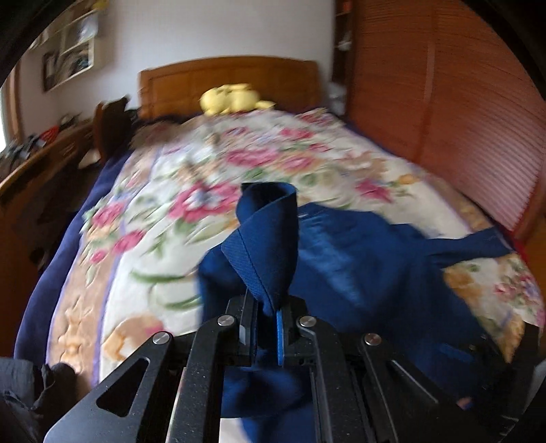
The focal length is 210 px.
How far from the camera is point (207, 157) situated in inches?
30.50

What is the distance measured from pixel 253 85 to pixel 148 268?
1.480 metres

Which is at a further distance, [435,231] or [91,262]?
[435,231]

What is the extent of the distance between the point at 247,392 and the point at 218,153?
2.684 ft

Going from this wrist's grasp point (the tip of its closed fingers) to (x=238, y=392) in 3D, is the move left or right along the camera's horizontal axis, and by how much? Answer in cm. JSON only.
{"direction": "left", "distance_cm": 3.8}

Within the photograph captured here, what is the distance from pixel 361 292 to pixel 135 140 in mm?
1273

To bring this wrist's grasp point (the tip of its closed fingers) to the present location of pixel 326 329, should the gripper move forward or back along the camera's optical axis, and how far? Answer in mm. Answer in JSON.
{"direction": "back", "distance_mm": 58}

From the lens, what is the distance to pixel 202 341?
6.6 centimetres

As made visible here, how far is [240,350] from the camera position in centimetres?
7.0

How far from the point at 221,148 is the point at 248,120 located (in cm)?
41.3

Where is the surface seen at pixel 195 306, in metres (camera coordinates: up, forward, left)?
(-0.127, 0.310, 0.117)

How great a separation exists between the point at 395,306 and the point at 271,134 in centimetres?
98.9

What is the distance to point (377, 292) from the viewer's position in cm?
32.1

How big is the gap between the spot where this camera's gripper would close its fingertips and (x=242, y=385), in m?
0.191

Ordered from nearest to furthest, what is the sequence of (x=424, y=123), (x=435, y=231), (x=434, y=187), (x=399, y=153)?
(x=435, y=231)
(x=434, y=187)
(x=424, y=123)
(x=399, y=153)

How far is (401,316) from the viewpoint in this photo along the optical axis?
27.7cm

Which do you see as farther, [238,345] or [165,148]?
[165,148]

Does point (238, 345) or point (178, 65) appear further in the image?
point (178, 65)

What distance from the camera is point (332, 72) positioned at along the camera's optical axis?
1384 millimetres

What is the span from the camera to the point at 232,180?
24.93 inches

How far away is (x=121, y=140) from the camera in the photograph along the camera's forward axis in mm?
919

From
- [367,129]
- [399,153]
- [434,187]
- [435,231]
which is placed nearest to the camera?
[435,231]

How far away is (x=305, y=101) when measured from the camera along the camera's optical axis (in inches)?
57.31

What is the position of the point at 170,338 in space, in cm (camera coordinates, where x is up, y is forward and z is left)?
(-4.2, 6.6, 3.7)

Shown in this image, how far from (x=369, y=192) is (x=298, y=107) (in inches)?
48.12

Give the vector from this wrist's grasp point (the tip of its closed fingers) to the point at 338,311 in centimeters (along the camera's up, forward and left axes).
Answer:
(-9.3, 16.3, -11.0)

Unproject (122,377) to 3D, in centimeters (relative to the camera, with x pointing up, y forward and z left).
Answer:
(-5.0, 4.4, 4.8)
